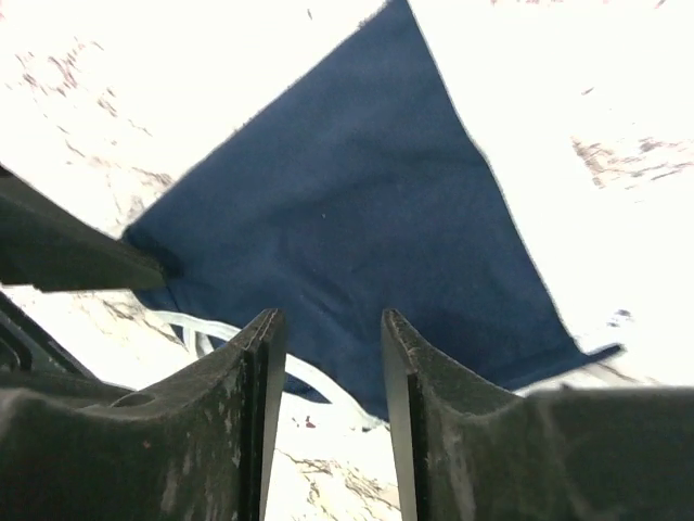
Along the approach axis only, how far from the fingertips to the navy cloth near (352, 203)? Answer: 50 mm.
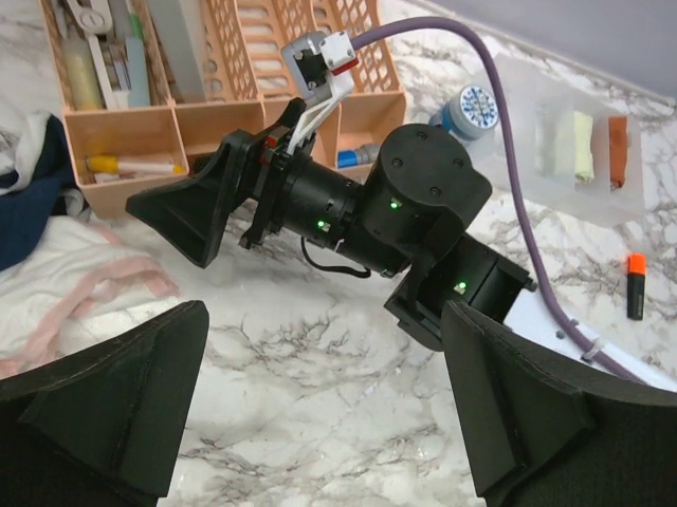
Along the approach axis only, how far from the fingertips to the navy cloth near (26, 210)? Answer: 178 mm.
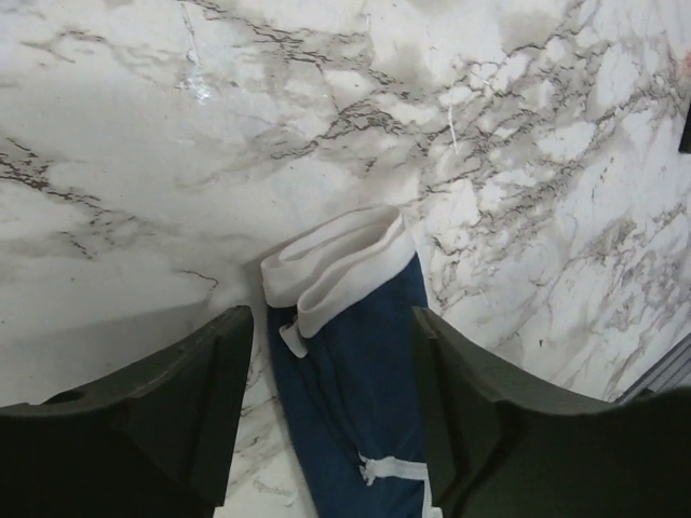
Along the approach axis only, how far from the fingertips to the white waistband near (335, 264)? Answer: 28 mm.
